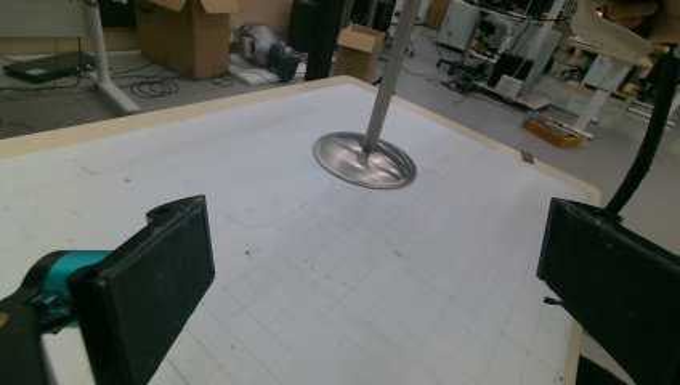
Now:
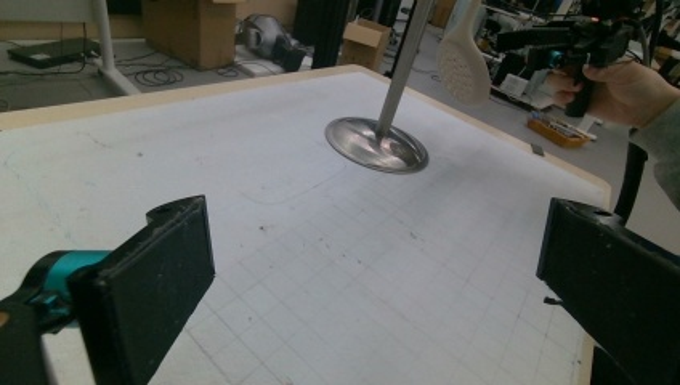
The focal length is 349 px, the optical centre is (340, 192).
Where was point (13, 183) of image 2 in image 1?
[0, 216]
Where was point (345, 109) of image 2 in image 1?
[334, 124]
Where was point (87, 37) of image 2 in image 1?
[82, 51]
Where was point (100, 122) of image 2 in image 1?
[88, 148]
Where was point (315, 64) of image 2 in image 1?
[308, 72]
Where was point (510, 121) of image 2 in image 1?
[506, 121]
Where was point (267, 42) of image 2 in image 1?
[261, 50]
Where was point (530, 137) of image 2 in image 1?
[524, 138]
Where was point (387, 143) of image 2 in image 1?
[375, 158]
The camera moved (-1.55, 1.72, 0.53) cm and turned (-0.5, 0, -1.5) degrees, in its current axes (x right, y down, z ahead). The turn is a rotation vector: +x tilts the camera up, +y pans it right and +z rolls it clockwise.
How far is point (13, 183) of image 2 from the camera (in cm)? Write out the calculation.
Match in image 1: (0, 216)
Lens distortion: small
Without the rotation = (0, 216) rotated by (0.5, 0, 1.5) degrees = (0, 204)
Disparity in y = 204 - 183 = 21 px
Pixels from centre = 204 - 192 = 12 px
Depth = (focal length × move down - pixels from centre × move ahead) / disparity = (349 × 1.72 - 12 × 0.53) / 21 = (600.28 - 6.36) / 21 = 593.92 / 21 = 28.3 cm
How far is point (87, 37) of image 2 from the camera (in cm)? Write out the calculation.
Match in image 1: (82, 51)
Lens distortion: small
Without the rotation = (82, 51) rotated by (0.5, 0, 1.5) degrees = (85, 41)
Disparity in y = 41 - 37 = 4 px, too small to triangulate
Depth by eye ≈ 193.4 cm
